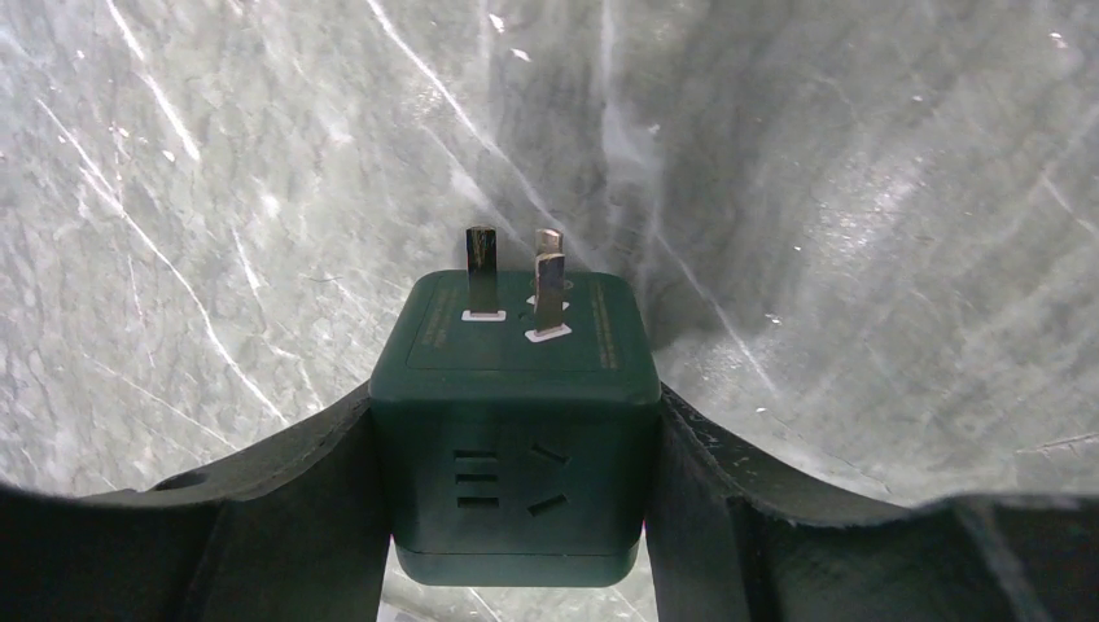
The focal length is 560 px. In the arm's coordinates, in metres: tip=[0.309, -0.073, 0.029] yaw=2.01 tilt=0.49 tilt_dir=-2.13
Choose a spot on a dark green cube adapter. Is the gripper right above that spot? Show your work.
Dark green cube adapter: at (516, 382)
Going straight down, the gripper lands at: (525, 380)
Gap right in the image: about 0.010 m
Gap up in the image: about 0.024 m
Image right, in the arm's axes = (cos(yaw), sin(yaw)) = (cos(2.01), sin(2.01)) = (-0.425, 0.905)
Image up, in the arm's axes = (-sin(yaw), cos(yaw)) = (-0.905, -0.425)
Move = gap right * image right + gap up * image up = 0.010 * (-0.425, 0.905) + 0.024 * (-0.905, -0.425) = (-0.026, -0.001) m
New position = tip + move = (0.309, -0.073) + (-0.026, -0.001) = (0.283, -0.074) m
Distance to move = sqrt((-0.026)^2 + (-0.001)^2) = 0.026 m
Lined up (within 0.02 m)? 0.026 >= 0.02, so no
